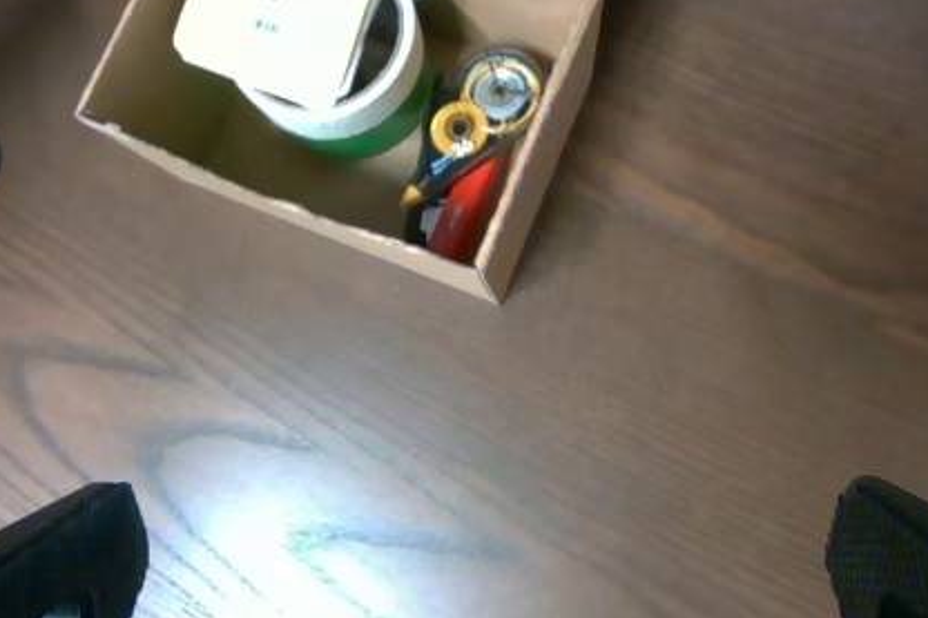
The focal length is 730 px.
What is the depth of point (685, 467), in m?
0.354
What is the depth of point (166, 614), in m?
0.366
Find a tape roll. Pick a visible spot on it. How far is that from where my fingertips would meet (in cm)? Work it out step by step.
Where the fingertips would meet: pixel (480, 537), depth ≈ 9.5 cm
Tape roll: pixel (371, 119), depth ≈ 33.8 cm
Ahead = object depth - fingertip depth = 33.8 - 9.5 = 24.3 cm
Right of the fingertips ≈ -5.1 cm
Down from the fingertips ≈ -10.6 cm
Total distance = √(ahead² + right² + down²) = √(24.3² + (-5.1)² + (-10.6)²) = 27.0 cm
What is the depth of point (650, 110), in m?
0.388
